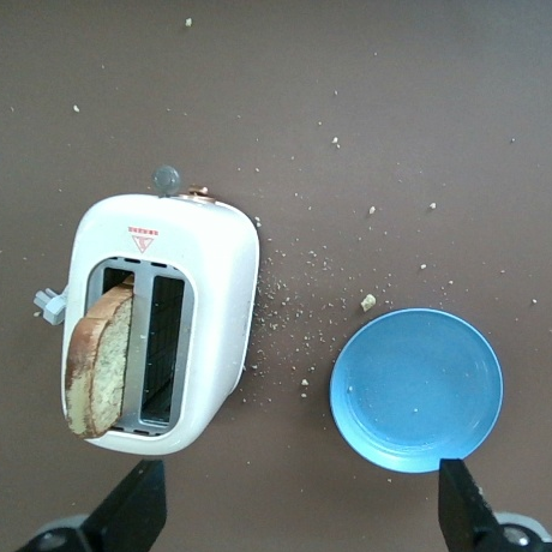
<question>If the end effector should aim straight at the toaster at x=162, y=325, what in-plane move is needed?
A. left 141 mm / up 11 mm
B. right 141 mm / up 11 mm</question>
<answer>A</answer>
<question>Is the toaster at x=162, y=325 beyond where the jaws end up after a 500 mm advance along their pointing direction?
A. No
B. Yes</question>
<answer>A</answer>
